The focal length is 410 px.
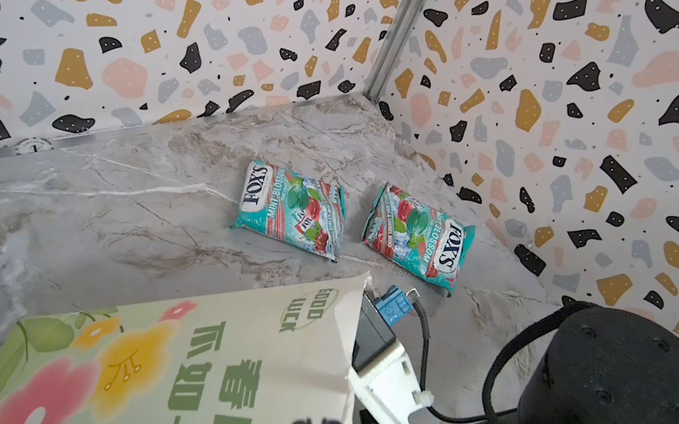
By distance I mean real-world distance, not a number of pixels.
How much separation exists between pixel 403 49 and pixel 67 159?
24.32 inches

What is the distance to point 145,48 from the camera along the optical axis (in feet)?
1.732

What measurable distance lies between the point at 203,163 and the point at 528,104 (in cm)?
52.3

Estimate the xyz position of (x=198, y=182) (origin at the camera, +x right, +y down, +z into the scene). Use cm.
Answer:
(-19.1, -3.6, 54.5)

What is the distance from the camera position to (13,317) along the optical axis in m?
0.368

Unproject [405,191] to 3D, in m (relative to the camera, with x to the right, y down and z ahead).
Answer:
(0.108, -0.031, 0.697)

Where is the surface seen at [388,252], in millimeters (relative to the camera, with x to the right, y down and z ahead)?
(66, 53, 570)

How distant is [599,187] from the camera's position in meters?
0.649

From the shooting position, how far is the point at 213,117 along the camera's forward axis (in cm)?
66.3

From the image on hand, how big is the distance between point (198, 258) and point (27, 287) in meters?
0.165

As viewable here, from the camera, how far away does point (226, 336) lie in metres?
0.184

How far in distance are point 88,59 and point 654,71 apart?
0.732 metres

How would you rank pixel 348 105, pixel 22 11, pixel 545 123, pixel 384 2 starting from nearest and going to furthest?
1. pixel 22 11
2. pixel 545 123
3. pixel 384 2
4. pixel 348 105

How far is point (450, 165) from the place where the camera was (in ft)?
2.680

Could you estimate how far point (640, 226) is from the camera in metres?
0.624

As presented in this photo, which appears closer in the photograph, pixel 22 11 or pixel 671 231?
pixel 22 11

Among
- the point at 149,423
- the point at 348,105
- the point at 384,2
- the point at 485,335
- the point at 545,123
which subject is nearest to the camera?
the point at 149,423

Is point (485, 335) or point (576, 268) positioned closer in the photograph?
point (485, 335)

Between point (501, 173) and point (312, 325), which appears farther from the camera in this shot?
point (501, 173)

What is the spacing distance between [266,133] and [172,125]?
0.468 feet

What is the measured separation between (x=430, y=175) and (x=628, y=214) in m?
0.298

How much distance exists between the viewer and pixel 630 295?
0.655m

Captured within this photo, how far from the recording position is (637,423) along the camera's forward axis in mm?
152
